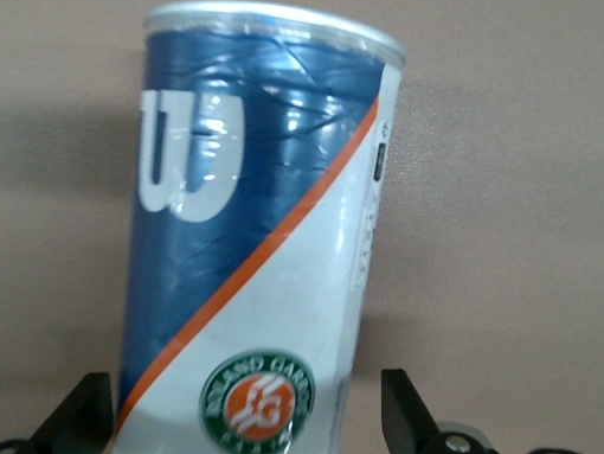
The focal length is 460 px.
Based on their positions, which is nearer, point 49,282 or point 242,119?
point 242,119

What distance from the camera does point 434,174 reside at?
179mm

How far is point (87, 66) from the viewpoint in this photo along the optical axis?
0.532 feet

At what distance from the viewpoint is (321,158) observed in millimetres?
104

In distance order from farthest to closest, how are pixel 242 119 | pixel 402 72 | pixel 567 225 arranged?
pixel 567 225
pixel 402 72
pixel 242 119

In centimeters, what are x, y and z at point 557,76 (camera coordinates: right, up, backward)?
(9.6, 5.7, -17.6)

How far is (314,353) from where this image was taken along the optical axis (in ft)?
0.373

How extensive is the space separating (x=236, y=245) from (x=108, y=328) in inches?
4.14

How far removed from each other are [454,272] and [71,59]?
16.7cm

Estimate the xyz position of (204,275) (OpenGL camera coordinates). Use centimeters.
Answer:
(-2.2, -1.1, -10.4)

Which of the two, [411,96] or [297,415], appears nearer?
[297,415]

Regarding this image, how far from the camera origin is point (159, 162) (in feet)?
0.341

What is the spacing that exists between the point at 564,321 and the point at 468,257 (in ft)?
0.163

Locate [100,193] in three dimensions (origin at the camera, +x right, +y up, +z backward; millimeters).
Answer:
(-77, 13, -170)

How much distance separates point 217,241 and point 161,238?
1.4cm

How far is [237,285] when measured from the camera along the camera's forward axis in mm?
105

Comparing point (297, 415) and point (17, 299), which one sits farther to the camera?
point (17, 299)

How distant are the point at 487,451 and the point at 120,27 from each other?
0.567 feet

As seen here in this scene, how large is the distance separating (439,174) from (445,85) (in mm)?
33

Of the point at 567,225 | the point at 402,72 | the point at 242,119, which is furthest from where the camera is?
the point at 567,225

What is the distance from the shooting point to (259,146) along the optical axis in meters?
0.100

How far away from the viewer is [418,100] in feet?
0.569

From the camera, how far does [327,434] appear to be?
0.124 meters
